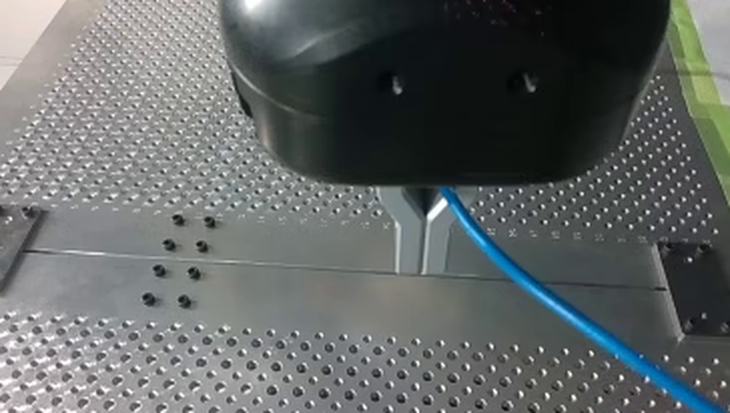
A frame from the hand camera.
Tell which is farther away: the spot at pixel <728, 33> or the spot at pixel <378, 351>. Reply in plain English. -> Between the spot at pixel <728, 33> and the spot at pixel <378, 351>, the more distant from the lens is the spot at pixel <728, 33>.
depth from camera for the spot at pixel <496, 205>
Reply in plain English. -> The estimated depth of the spot at pixel <496, 205> from the camera is 59.7 cm.
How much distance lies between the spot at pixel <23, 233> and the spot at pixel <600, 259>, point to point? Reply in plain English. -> Straight-line distance, the spot at pixel <23, 233> to the spot at pixel <600, 259>: 52.8 cm.
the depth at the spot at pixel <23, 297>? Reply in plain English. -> The depth of the spot at pixel <23, 297> is 52.3 cm.
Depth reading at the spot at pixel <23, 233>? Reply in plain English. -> The camera is separated from the spot at pixel <23, 233> by 56.5 cm.
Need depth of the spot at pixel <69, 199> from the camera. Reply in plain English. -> The distance from the camera to the spot at pixel <69, 199> is 59.9 cm.
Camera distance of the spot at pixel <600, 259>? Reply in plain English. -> Relative to the camera, the spot at pixel <600, 259> sits at a depth of 55.2 cm.
